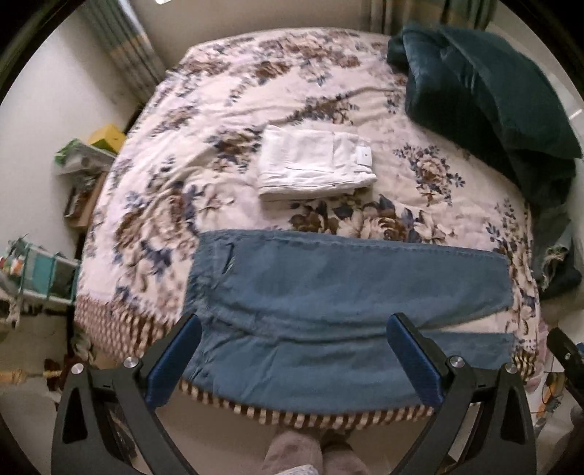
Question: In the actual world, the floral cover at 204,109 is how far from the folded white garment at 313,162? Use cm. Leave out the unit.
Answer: 50.9

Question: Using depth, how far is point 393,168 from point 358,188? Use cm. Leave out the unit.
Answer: 12.8

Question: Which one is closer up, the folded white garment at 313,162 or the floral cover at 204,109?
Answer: folded white garment

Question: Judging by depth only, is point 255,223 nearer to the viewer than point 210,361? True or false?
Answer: False

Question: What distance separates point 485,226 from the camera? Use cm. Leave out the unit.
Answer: 46.3

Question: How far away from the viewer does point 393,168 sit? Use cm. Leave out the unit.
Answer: 53.5

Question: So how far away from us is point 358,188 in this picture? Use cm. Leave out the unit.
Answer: 52.2

